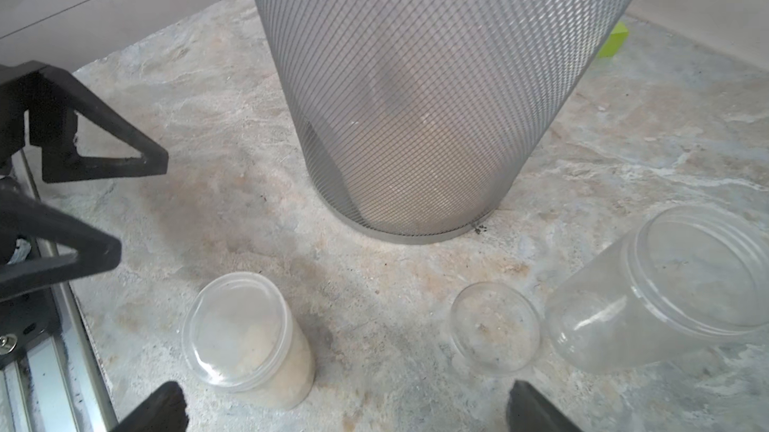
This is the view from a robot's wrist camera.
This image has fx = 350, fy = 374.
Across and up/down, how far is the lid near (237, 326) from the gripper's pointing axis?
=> left: 5.4 cm; down: 5.0 cm
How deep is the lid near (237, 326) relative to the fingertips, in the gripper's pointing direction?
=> around 7.3 cm
